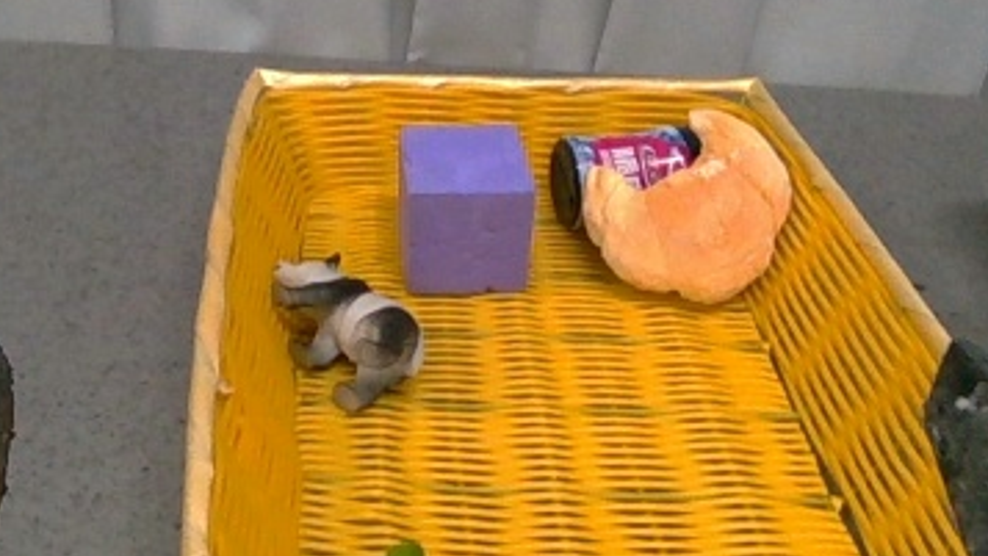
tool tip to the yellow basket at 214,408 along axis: 20.5 cm
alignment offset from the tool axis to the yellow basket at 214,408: 5.7 cm left; 18.8 cm down
